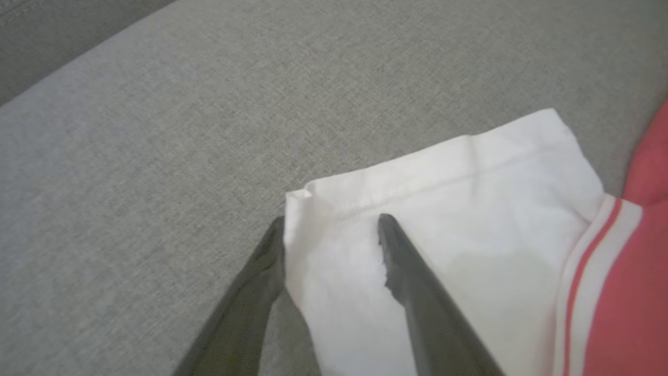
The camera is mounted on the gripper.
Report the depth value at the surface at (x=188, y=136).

roughly 11.3 centimetres

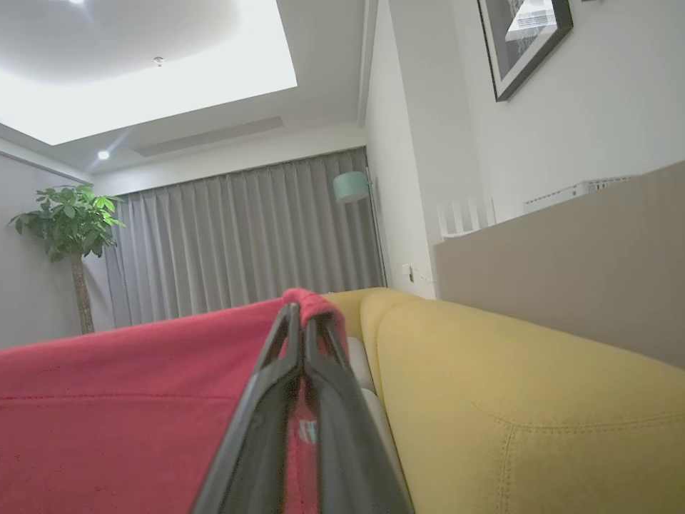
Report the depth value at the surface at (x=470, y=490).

roughly 35.9 centimetres

